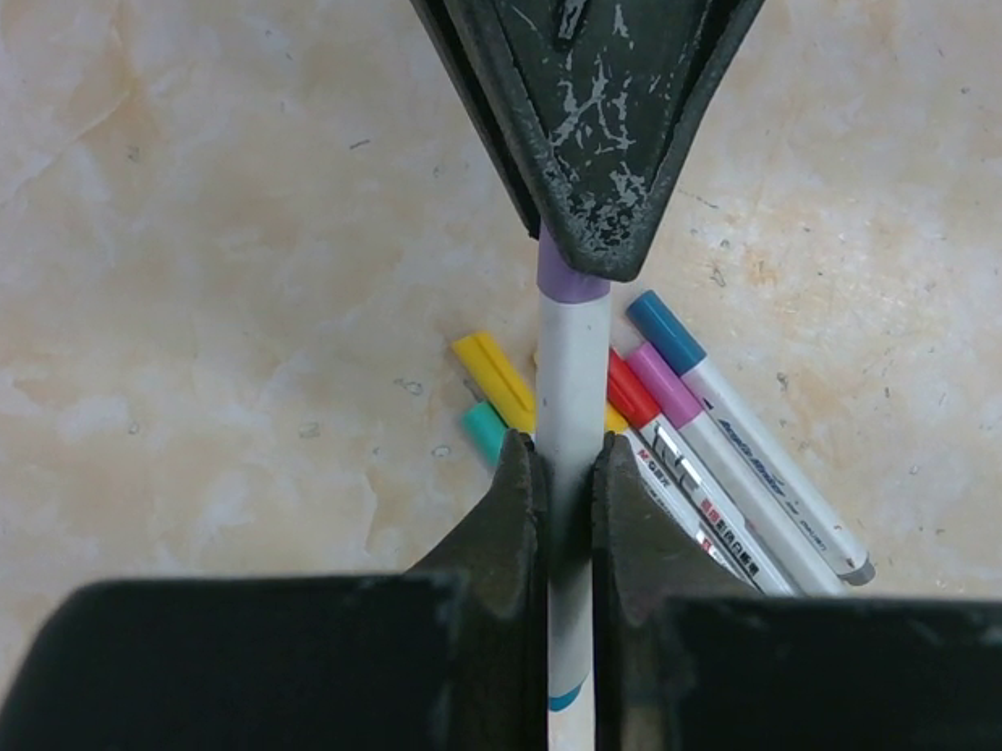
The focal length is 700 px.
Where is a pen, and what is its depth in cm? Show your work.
Position in the image: (844, 552)
Edge pixels: (637, 300), (867, 581)
Apparent span = √((867 − 637)² + (581 − 300)²) = 363 px
Actual span ≈ 12.1 cm
Distance from the camera = focal length × actual span ÷ apparent span = 700 × 12.1 ÷ 363 = 23.3 cm
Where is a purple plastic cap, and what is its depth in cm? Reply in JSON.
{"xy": [567, 285], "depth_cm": 11.1}
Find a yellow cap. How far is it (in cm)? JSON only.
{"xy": [481, 355], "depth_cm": 23.8}
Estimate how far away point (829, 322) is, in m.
0.25
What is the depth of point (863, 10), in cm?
26.1
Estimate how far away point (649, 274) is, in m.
0.25
